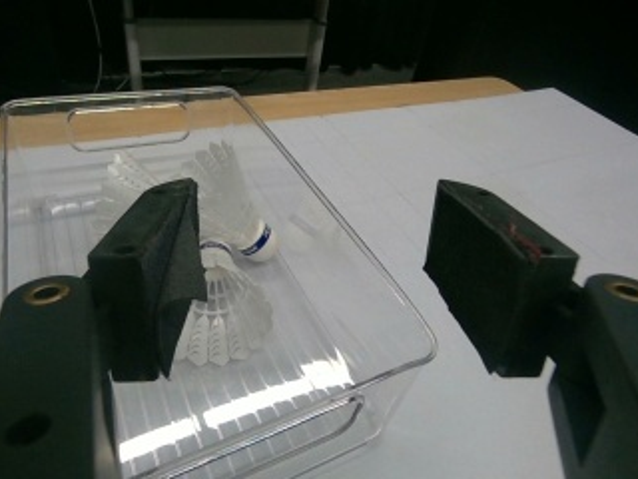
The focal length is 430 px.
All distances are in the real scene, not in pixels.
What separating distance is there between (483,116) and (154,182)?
0.437 metres

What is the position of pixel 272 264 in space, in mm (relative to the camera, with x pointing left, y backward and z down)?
(33, -304, 18)

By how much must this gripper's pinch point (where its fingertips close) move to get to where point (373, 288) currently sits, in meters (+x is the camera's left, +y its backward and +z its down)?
(-0.028, -0.107, 0.029)

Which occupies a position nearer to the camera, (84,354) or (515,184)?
(84,354)

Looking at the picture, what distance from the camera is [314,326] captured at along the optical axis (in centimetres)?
27.1

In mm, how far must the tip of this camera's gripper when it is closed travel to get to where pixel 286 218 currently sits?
192

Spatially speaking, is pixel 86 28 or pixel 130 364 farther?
pixel 86 28

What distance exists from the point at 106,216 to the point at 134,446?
0.130 metres

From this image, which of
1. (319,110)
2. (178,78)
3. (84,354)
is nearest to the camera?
(84,354)

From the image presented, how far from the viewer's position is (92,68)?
5.191ft

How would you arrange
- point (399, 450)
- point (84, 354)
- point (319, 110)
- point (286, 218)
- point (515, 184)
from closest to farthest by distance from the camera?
1. point (84, 354)
2. point (399, 450)
3. point (286, 218)
4. point (515, 184)
5. point (319, 110)

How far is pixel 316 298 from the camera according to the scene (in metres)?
0.288

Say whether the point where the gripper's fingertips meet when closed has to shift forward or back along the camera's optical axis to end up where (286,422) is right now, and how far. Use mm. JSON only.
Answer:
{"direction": "forward", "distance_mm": 40}

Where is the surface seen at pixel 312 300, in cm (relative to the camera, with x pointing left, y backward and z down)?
(0.5, -28.6, 4.0)

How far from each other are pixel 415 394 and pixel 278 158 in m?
0.165

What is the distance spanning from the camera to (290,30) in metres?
1.770

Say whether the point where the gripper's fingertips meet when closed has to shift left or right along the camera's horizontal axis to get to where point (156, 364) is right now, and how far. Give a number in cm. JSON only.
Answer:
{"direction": "left", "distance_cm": 2.9}

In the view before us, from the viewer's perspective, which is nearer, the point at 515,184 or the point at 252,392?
the point at 252,392

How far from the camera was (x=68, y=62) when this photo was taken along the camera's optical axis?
1.535 meters

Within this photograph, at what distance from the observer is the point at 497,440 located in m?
0.237

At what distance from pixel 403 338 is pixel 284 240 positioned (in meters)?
0.142

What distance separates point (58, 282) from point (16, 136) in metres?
0.264

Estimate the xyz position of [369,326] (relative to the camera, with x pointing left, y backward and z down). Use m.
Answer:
(-0.026, -0.225, 0.045)

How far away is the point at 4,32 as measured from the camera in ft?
4.416

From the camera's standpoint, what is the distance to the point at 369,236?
1.138 ft

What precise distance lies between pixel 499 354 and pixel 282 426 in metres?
0.088

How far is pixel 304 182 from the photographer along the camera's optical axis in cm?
25.5
